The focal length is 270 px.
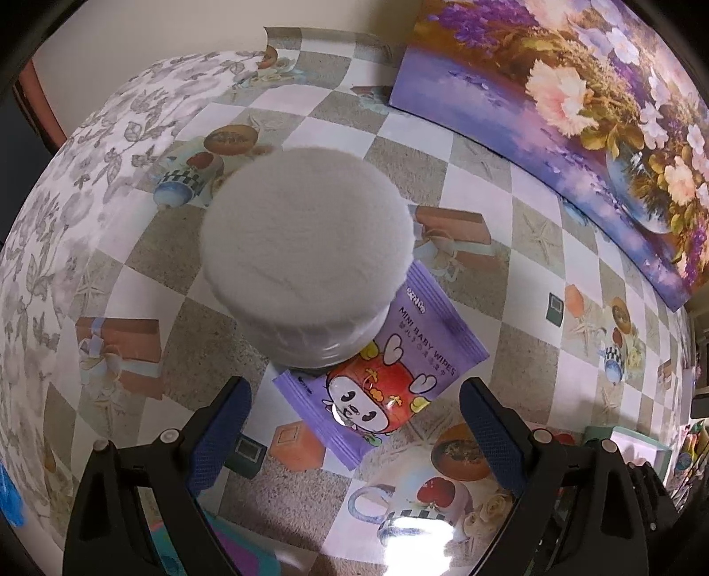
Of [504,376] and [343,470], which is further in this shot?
[504,376]

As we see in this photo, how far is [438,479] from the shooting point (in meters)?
0.134

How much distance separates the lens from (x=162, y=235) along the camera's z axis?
0.154 m

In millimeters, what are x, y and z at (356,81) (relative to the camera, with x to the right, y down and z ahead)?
(4, -245, 226)

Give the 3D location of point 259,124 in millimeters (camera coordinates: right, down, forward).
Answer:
(-84, -160, 192)

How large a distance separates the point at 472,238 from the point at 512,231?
0.046 m

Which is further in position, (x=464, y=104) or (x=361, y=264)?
(x=464, y=104)

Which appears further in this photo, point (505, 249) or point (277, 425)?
point (505, 249)

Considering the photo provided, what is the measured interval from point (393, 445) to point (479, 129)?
10.90 inches

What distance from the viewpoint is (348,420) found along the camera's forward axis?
11.4cm

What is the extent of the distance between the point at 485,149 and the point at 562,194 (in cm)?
10.2

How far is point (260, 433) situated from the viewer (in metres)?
0.131

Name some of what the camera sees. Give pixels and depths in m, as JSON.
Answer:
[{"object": "white-capped bottle", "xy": [306, 239], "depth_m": 0.055}, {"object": "purple baby wipes packet", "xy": [386, 381], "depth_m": 0.108}]

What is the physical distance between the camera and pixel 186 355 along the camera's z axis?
0.137 m

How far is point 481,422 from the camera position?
0.288 feet

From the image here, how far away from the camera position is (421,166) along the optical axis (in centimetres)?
19.6

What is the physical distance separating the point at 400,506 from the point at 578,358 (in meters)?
0.182

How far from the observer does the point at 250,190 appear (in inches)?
2.21
